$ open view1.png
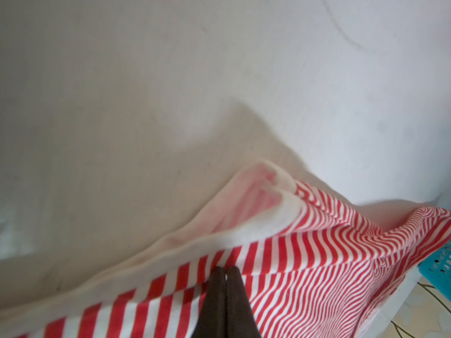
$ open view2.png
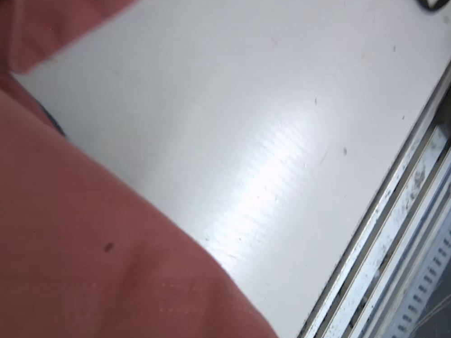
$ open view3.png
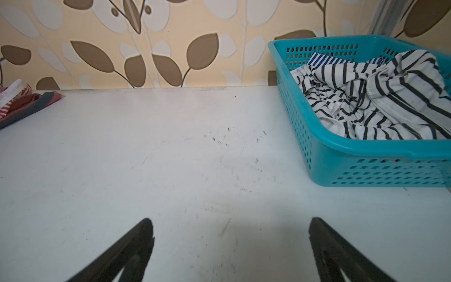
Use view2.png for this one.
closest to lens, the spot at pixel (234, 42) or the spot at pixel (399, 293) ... spot at pixel (234, 42)
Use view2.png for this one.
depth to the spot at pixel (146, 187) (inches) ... 7.6
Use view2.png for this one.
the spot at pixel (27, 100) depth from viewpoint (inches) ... 6.9
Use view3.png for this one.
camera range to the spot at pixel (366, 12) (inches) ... 14.1
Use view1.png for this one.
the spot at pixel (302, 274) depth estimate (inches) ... 5.4
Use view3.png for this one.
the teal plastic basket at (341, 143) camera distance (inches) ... 5.2
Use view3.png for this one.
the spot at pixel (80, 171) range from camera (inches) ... 10.5
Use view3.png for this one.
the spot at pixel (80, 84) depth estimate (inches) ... 20.6
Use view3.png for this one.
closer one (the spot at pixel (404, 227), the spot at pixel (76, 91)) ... spot at pixel (404, 227)
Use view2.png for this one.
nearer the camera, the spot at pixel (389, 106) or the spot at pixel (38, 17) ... spot at pixel (38, 17)
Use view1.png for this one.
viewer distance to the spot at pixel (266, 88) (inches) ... 2.7
